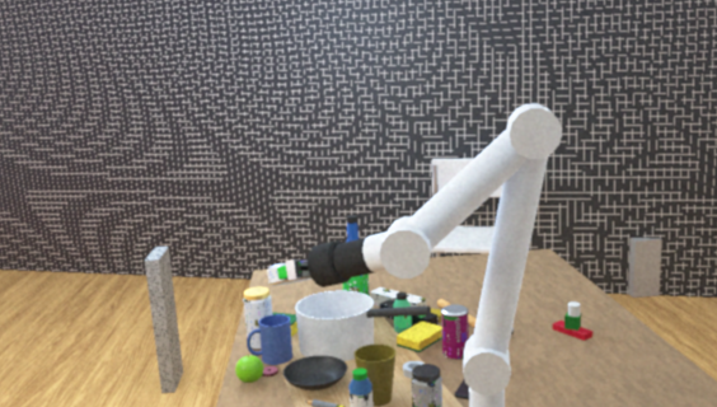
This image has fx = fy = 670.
Q: how far away is the can at (454, 331) from the camera in this shot
A rough figure will do.
A: 1.6 m.
Q: Give me the direct distance from the surface at (328, 360) to the can at (454, 331). A rough figure will do.
A: 0.3 m.
Q: Depth-wise, which is further back, the cup at (378, 370) or the mug at (273, 340)?
A: The mug.
Q: Under 0.84 m from the camera, the jar at (256, 310)?
A: Nope.
Q: Give an estimate of the distance between the jar at (256, 310) and the mug at (273, 340). A rough figure will do.
A: 0.1 m.
